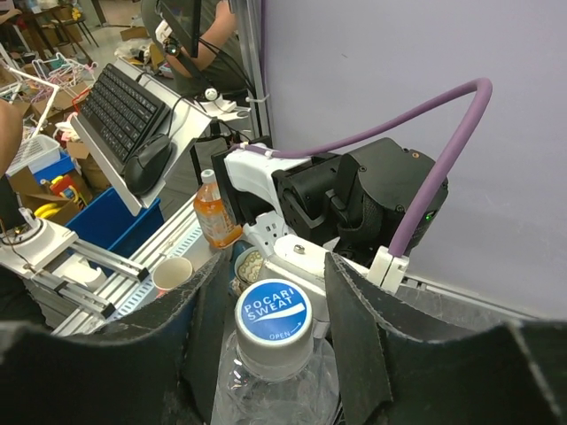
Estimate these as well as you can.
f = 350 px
width across the white ribbed cap at <272, 313> (mm) = 27
the bottle at <221, 232> distance from lens (mm) = 825
the bottle at <221, 232> / the white ribbed cap at <272, 313> distance (mm) = 712
